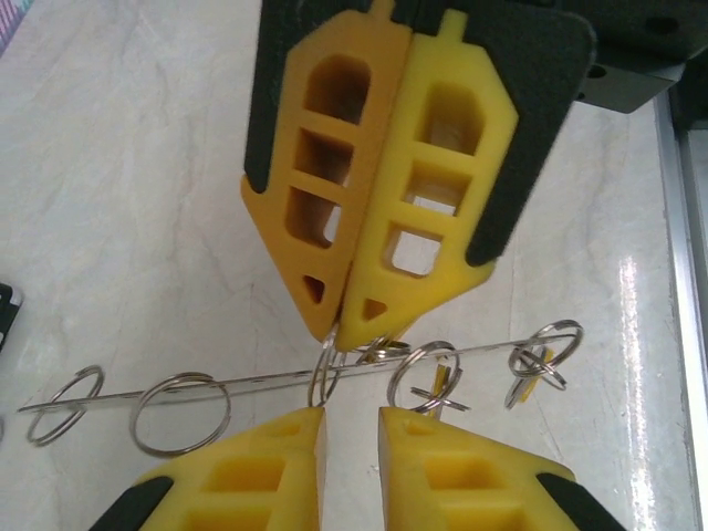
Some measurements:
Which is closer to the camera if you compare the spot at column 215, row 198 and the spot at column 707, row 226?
That's the spot at column 707, row 226.
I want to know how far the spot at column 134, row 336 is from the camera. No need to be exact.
Roughly 13 in.
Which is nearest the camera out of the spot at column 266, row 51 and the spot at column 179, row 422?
Looks like the spot at column 266, row 51.
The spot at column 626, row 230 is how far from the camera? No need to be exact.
I'd estimate 11 in.
